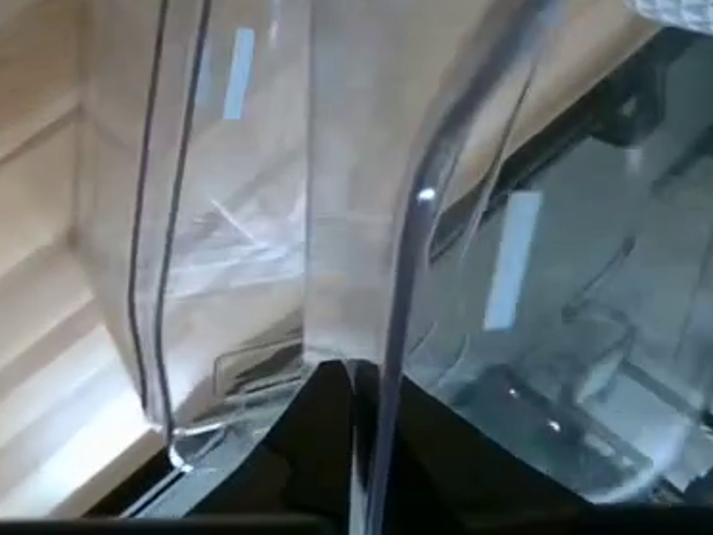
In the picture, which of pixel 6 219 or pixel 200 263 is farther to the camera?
pixel 200 263

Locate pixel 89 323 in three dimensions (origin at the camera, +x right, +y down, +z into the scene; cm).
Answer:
(-14.6, 3.0, 32.6)

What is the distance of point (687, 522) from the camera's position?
3.7 cm

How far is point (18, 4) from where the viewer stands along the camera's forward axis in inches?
9.03

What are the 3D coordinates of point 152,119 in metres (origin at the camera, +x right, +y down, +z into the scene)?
(-0.099, -0.071, 0.293)

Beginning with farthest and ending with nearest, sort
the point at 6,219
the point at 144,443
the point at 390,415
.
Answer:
1. the point at 144,443
2. the point at 6,219
3. the point at 390,415

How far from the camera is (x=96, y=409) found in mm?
360

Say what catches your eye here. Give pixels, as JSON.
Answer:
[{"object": "clear plastic bin", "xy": [305, 223]}]

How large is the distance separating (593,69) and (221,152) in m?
0.360

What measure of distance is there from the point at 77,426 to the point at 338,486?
13.52 inches

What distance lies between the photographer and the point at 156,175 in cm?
30.9

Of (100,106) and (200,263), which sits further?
(200,263)

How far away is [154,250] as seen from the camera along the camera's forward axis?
0.331m

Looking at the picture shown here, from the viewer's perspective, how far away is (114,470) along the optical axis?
397mm

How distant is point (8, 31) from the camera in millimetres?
232

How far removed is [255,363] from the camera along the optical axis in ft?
1.399
